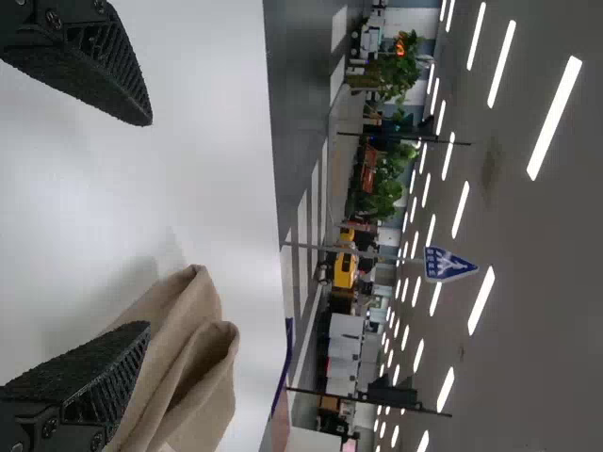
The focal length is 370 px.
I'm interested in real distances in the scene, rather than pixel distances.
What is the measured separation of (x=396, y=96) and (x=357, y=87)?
1523 mm

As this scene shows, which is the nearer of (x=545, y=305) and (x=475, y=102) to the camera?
(x=545, y=305)

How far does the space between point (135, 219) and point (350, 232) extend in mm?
9186

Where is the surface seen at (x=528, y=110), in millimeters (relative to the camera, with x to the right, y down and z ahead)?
(2793, -1376, 4505)

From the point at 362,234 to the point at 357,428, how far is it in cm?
510.8

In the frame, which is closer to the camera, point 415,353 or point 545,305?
point 545,305

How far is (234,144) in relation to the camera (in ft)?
1.599

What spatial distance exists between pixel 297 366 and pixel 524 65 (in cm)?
565.4

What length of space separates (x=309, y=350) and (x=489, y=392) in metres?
3.612

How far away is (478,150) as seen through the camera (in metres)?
6.429

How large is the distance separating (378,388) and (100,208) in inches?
225.79

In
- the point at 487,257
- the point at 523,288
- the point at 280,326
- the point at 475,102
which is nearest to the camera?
the point at 280,326

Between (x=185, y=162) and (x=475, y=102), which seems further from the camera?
(x=475, y=102)

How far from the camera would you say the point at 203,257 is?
0.445 meters

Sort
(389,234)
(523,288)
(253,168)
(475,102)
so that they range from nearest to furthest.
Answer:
1. (253,168)
2. (523,288)
3. (475,102)
4. (389,234)

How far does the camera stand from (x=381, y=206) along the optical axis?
428.81 inches

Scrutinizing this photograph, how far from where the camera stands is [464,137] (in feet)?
24.402

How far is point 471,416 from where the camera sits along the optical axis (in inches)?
203.22

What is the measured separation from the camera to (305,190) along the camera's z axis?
5328mm

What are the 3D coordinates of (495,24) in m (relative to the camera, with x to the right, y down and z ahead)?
(3.304, -3.381, 6.228)

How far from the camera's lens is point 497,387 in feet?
14.695

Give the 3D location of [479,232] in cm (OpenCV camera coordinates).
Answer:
(284.0, 15.6, 587.2)

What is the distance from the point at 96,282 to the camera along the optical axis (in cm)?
27.3
